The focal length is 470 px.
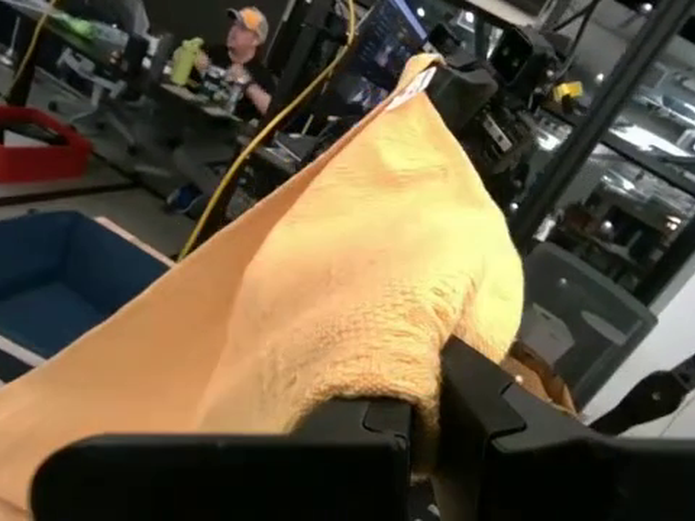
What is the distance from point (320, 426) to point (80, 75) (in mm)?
3773

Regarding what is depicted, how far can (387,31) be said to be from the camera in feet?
4.310

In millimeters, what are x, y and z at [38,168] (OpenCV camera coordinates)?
(-1556, -463, 2399)

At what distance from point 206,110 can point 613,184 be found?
2373 mm

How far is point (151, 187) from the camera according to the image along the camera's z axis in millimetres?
2981

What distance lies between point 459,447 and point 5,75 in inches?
162.58

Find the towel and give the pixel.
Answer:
(388, 379)

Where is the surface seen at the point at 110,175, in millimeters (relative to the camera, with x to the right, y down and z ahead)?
(-1430, -512, 2875)

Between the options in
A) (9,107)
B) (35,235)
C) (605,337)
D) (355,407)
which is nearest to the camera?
(355,407)

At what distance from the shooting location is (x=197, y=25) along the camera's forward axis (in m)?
2.851

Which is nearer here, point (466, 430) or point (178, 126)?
point (466, 430)

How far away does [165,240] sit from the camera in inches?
100.77

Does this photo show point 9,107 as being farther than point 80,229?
Yes

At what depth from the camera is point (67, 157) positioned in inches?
99.75

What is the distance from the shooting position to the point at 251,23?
246.0cm

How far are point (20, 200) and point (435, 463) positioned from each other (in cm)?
267.7

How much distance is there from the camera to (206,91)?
89.43 inches

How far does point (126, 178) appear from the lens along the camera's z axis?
294.8 centimetres
